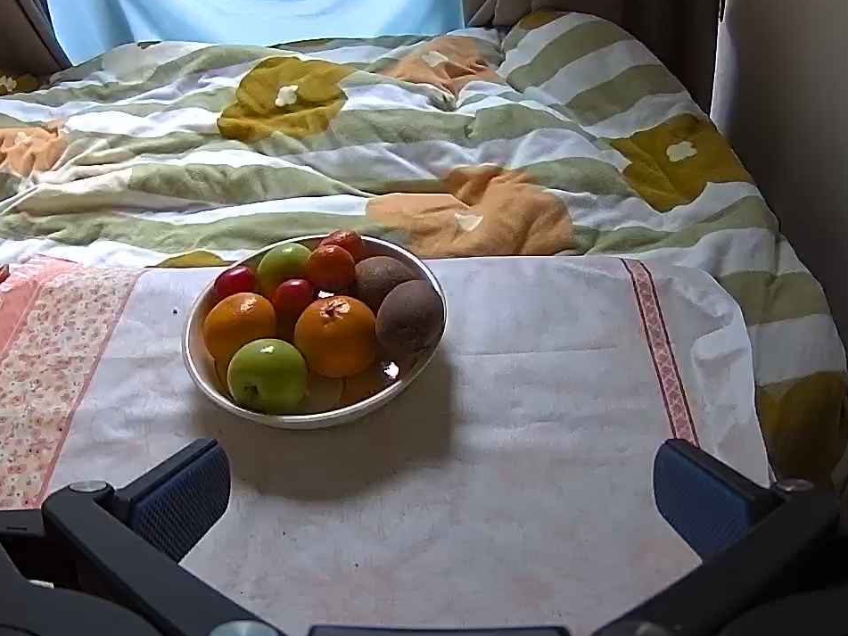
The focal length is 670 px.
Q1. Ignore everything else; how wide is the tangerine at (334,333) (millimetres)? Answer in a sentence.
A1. The tangerine at (334,333) is roughly 58 mm across.

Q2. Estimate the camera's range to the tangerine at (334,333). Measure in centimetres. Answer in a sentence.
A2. Relative to the camera, the tangerine at (334,333) sits at a depth of 45.6 cm.

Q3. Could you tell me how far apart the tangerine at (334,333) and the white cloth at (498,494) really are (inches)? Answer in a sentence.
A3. The 3D distance between the tangerine at (334,333) and the white cloth at (498,494) comes to 6.1 in.

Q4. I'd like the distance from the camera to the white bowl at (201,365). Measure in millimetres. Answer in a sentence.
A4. The estimated depth of the white bowl at (201,365) from the camera is 470 mm.

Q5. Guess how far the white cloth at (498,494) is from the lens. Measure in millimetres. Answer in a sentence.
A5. The z-distance from the camera to the white cloth at (498,494) is 411 mm.

